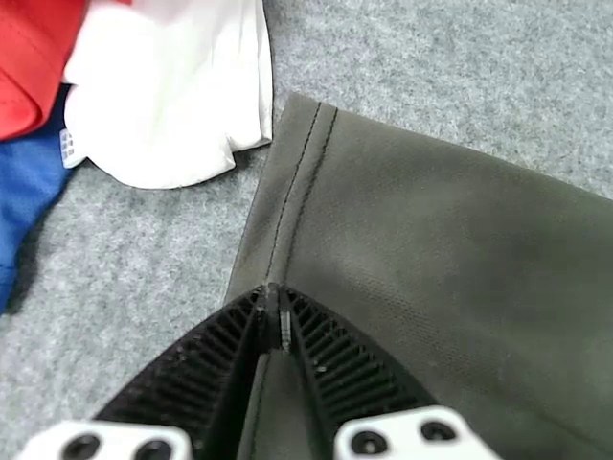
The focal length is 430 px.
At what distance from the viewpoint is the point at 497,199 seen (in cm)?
15.9

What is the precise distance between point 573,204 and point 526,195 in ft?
0.056

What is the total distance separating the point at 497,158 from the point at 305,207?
0.076 m

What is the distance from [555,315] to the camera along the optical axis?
0.150 meters

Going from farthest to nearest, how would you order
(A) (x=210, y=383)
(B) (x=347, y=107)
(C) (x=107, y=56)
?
(B) (x=347, y=107), (C) (x=107, y=56), (A) (x=210, y=383)

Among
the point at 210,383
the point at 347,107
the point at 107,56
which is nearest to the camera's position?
the point at 210,383

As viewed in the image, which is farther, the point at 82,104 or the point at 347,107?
the point at 347,107

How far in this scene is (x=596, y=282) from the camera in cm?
15.3

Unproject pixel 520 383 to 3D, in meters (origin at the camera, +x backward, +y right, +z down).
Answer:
(-0.143, 0.074, 0.052)

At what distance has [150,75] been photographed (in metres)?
0.145

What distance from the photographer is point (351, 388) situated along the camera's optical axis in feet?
0.287

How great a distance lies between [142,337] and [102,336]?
0.044 ft

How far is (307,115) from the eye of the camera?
161 millimetres

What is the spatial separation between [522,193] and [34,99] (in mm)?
167

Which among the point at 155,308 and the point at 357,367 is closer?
the point at 357,367

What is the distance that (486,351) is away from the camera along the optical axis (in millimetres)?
144

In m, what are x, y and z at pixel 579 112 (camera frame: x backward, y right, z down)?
(-0.174, 0.113, -0.044)

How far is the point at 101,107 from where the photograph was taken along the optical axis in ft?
0.466

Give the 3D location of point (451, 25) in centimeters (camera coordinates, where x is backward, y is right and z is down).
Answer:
(-18.1, 6.5, -8.2)

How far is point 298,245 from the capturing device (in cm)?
15.2

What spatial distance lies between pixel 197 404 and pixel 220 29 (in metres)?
0.128

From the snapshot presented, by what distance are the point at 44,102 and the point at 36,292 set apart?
6.4 cm

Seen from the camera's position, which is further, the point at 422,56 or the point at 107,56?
the point at 422,56
